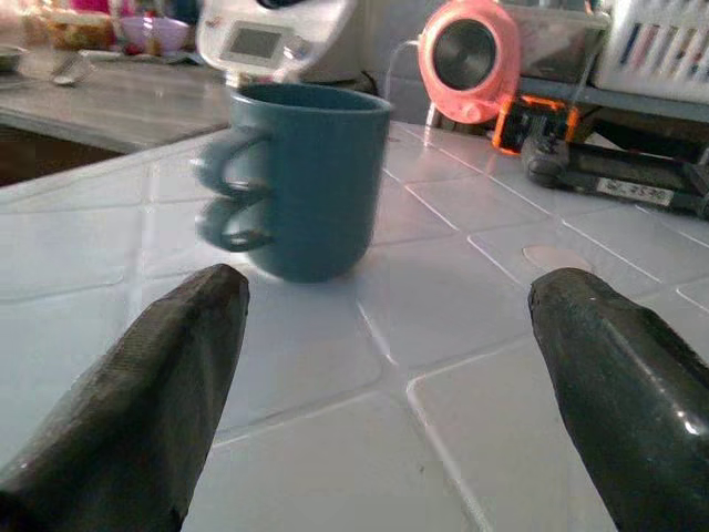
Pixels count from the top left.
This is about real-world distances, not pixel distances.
the spot at (x=656, y=477) to the spot at (x=441, y=390) straight line: 119mm.
blue mug position in the image: (x=301, y=181)
the spot at (x=299, y=439) range from camera: 150mm.
